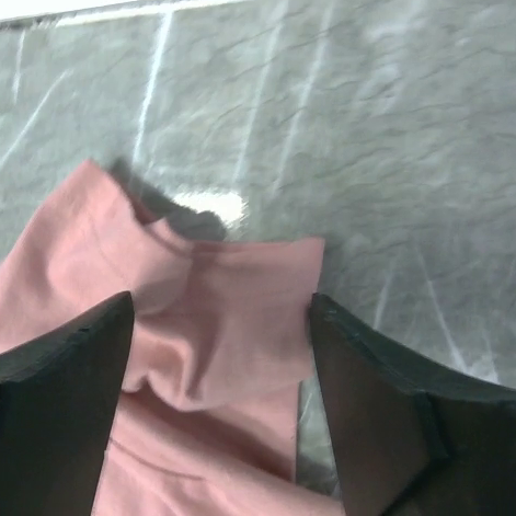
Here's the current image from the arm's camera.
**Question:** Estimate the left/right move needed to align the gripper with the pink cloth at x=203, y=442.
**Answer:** For the pink cloth at x=203, y=442: 0.4 inches left.

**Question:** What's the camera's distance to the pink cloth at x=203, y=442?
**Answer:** Roughly 7.6 inches.

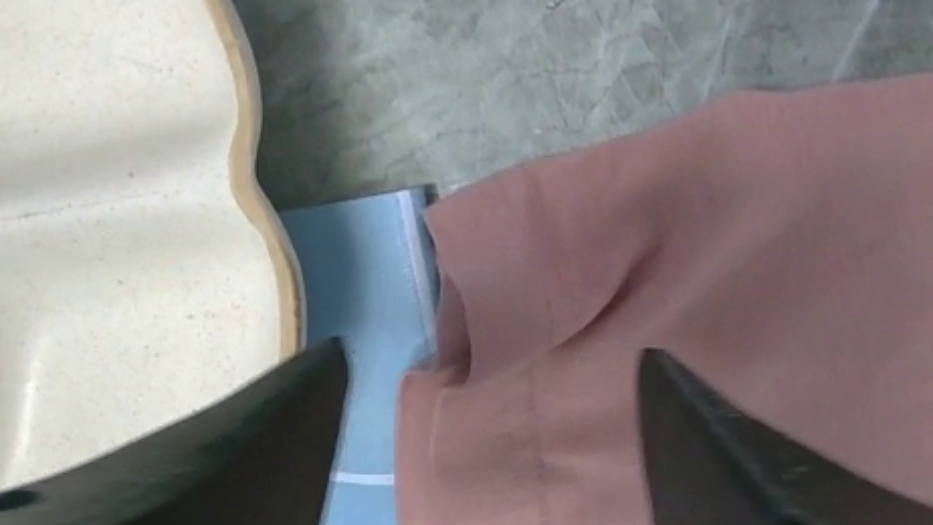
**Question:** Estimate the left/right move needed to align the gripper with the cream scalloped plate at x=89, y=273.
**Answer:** For the cream scalloped plate at x=89, y=273: 4.0 inches left.

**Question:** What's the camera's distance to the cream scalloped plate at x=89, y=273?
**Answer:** Roughly 7.7 inches.

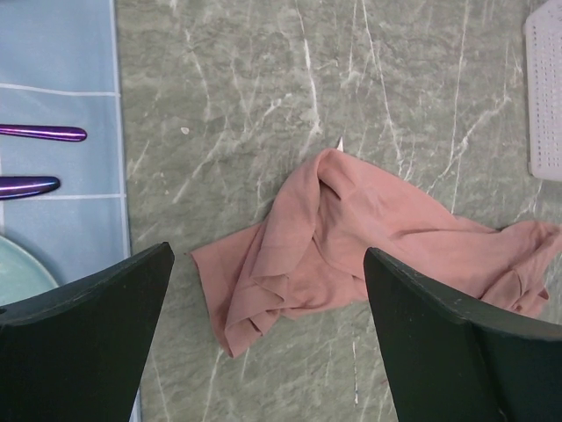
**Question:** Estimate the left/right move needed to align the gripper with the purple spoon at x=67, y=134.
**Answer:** For the purple spoon at x=67, y=134: 6.4 inches left.

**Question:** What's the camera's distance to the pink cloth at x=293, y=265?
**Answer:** Roughly 12.5 inches.

